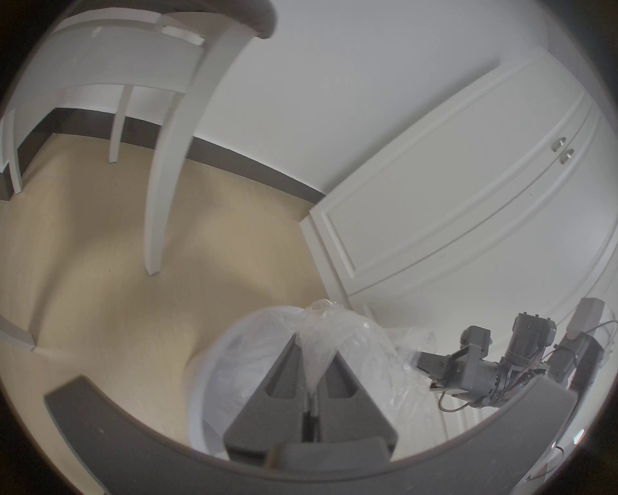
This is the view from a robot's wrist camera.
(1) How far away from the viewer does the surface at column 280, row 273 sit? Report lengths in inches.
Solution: The camera is 21.7 inches from the surface at column 280, row 273.
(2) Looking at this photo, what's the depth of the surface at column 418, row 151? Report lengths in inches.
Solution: I'd say 17.5 inches.
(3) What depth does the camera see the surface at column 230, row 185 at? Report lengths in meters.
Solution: 0.581 meters.
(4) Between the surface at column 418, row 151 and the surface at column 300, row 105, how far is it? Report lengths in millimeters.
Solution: About 439 millimeters apart.
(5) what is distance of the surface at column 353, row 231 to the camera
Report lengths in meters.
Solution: Maybe 0.597 meters.
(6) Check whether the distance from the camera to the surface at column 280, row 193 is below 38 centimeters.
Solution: No.
